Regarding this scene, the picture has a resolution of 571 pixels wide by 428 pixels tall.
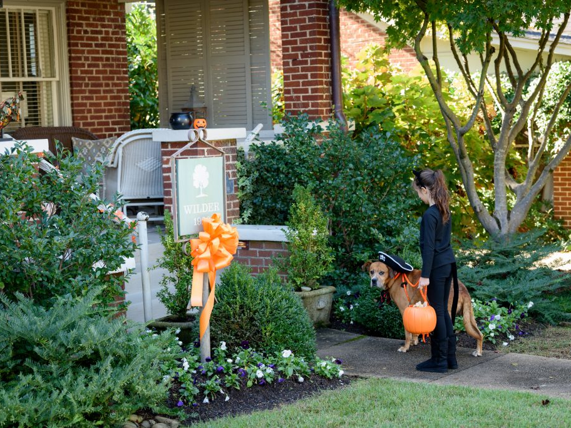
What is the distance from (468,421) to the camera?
4.71 m

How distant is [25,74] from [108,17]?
1443 mm

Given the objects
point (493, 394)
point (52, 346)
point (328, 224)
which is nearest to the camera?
point (52, 346)

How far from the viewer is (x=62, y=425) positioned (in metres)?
4.18

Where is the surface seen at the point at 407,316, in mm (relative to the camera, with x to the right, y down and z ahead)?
(891, 749, 5936)

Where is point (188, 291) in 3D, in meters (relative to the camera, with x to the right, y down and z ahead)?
(-0.79, 0.64, 6.65)

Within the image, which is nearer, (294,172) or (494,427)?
(494,427)

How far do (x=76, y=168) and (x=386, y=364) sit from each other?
274 cm

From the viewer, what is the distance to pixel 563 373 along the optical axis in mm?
5936

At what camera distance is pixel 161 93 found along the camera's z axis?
12.7m

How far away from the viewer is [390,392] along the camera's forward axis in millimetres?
5310

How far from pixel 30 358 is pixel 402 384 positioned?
2472 mm

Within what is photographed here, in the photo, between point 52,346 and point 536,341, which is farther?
point 536,341

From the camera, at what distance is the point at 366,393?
5312 millimetres

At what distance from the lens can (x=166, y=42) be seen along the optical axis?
12578mm

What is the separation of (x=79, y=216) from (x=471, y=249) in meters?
4.87

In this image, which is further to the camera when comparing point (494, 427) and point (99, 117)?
point (99, 117)

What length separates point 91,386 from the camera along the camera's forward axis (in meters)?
4.28

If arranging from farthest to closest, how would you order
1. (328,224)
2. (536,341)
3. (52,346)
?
1. (328,224)
2. (536,341)
3. (52,346)

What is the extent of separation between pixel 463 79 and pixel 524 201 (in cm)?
417

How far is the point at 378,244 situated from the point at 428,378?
2.52 m

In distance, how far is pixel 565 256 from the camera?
11935 millimetres

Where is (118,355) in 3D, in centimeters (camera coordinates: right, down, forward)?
(-96, 82, 469)
